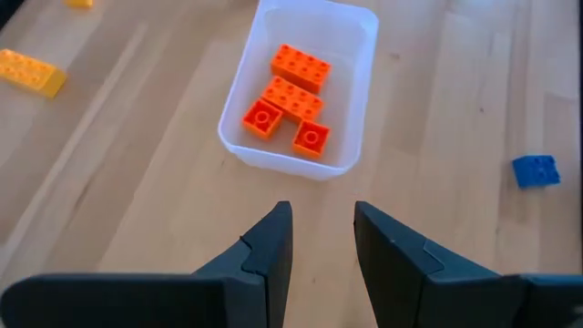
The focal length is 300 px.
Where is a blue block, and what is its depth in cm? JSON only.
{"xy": [535, 169], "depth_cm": 31.9}
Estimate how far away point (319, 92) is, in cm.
35.3
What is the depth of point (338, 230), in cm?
30.4
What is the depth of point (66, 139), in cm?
31.7
